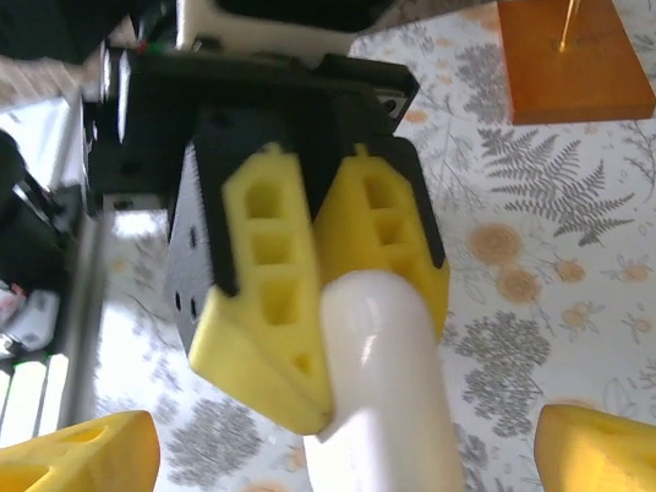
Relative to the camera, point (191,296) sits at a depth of 11.4 cm.
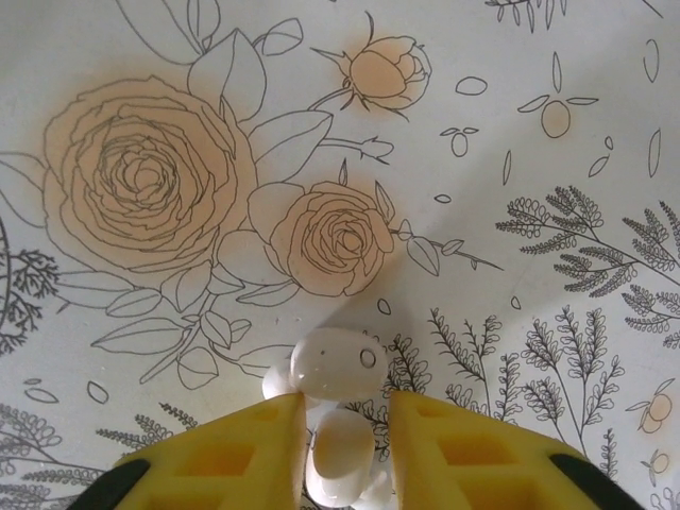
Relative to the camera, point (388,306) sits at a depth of 10.2 cm.
